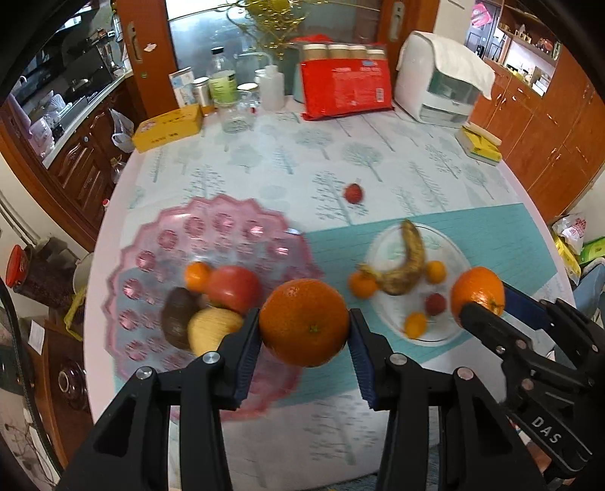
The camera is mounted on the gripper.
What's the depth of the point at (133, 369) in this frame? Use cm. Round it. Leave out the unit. 19
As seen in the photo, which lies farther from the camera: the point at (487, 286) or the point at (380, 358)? point at (487, 286)
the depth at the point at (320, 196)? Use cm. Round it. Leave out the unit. 38
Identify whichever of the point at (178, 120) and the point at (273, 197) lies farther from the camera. point at (178, 120)
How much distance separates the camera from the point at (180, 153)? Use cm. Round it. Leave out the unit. 44
